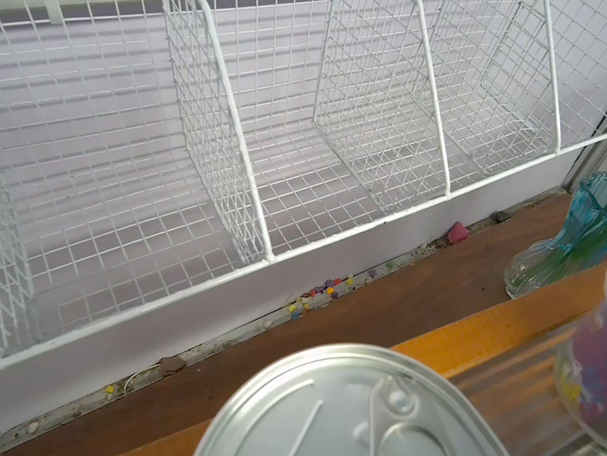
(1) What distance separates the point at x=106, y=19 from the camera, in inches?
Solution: 10.5 in.
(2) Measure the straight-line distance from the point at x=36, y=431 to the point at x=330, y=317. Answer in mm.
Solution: 346 mm.
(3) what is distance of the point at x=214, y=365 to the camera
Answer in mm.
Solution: 467 mm.
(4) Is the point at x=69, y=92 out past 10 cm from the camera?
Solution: Yep.
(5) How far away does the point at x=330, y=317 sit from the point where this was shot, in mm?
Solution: 523 mm.
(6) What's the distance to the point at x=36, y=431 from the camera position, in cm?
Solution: 41.4 cm.
